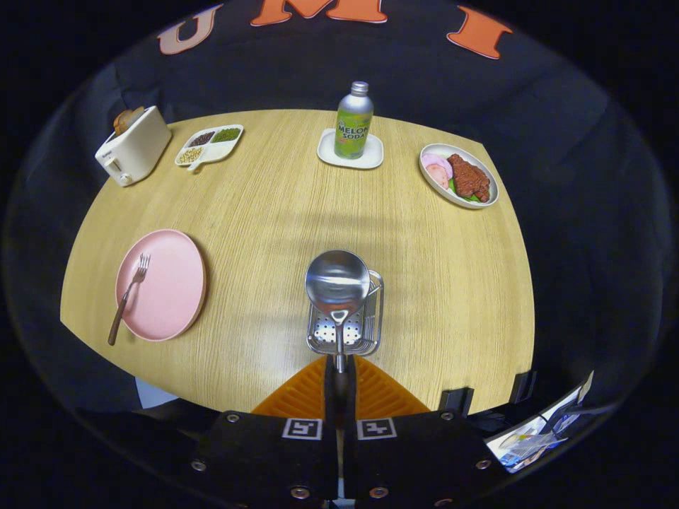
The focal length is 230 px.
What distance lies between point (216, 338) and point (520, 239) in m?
0.62

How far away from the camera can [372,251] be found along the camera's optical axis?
35.6 centimetres

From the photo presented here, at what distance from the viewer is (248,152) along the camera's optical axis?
17.21 inches

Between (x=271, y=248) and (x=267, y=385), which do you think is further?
(x=271, y=248)

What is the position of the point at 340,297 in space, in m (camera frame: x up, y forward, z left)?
(-0.032, 0.149, -0.001)

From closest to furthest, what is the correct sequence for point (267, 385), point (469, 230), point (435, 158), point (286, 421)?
point (286, 421) → point (267, 385) → point (469, 230) → point (435, 158)

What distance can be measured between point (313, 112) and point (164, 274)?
1.871 ft

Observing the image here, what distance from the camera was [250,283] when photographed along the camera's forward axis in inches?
12.75

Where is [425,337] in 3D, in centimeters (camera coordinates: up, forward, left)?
(-13.9, 30.5, -12.7)

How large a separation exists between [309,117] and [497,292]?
0.63 meters

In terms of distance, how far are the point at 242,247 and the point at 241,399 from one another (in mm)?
272

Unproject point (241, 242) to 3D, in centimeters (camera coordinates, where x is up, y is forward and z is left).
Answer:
(2.4, 35.0, 15.7)

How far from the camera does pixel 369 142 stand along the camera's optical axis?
0.47 m

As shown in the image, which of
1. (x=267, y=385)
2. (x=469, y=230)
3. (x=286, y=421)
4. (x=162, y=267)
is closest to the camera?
(x=286, y=421)

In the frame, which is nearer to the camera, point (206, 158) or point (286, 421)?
point (286, 421)

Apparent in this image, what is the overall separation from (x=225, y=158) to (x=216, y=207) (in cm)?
15.9

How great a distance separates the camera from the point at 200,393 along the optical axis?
0.815 ft

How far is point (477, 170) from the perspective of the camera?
0.42 metres

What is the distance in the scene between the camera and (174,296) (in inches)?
11.72

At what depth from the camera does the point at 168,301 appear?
11.56 inches

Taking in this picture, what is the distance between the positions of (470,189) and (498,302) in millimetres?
257

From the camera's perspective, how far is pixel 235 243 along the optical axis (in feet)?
1.14

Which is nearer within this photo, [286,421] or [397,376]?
[286,421]
